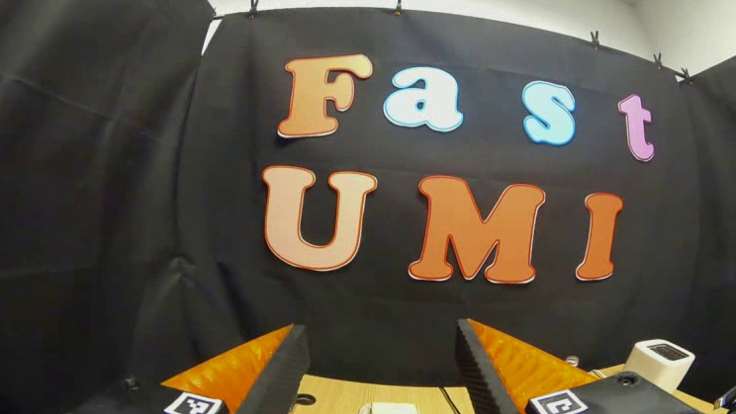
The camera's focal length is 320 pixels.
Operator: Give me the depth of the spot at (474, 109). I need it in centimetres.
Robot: 82.5cm
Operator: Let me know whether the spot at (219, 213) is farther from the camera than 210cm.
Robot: nope
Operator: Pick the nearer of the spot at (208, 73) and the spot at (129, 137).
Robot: the spot at (129, 137)
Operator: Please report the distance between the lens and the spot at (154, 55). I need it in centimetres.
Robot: 59.8cm
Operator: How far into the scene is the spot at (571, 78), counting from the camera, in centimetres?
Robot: 80.8cm
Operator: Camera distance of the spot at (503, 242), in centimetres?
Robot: 77.8cm
